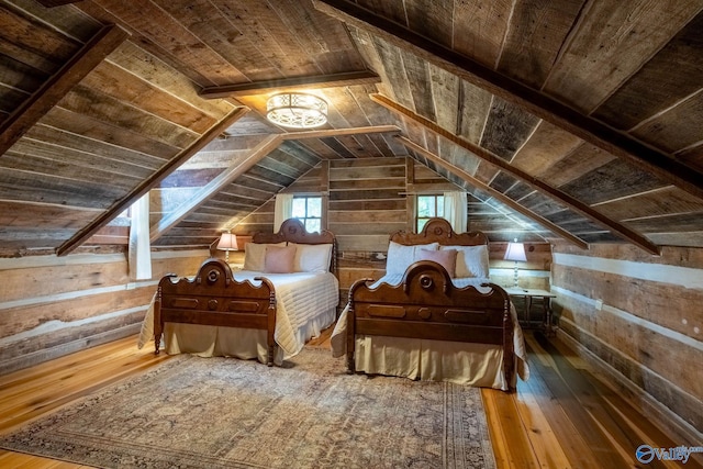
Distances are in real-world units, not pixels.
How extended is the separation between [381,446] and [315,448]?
14.0 inches

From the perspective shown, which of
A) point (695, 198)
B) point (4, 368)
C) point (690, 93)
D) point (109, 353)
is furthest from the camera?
point (109, 353)

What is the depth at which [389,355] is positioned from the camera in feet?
9.65

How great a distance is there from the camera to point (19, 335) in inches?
119

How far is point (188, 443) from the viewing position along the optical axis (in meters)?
1.93

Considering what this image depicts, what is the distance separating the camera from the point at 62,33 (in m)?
1.75

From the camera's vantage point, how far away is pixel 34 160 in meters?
2.35

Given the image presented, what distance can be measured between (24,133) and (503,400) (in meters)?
3.50

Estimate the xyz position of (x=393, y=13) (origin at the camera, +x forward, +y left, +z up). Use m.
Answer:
(1.30, -0.15, 0.81)

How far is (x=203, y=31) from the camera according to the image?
72.1 inches

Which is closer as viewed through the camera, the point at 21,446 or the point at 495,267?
the point at 21,446

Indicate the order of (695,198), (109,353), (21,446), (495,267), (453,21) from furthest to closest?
1. (495,267)
2. (109,353)
3. (21,446)
4. (695,198)
5. (453,21)

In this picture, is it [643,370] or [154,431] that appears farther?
[643,370]

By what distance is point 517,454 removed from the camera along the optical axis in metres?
1.88

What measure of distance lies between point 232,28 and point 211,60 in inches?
16.2

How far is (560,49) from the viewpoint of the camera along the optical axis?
103 cm

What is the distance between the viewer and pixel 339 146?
175 inches

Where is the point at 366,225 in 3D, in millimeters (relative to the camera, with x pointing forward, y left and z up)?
(5059, -211, 125)

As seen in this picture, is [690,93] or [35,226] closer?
[690,93]

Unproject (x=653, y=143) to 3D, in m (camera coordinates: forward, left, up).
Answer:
(1.25, -1.06, 0.32)

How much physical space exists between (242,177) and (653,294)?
13.2 ft

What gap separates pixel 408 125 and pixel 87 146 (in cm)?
237

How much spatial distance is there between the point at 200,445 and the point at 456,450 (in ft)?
4.49
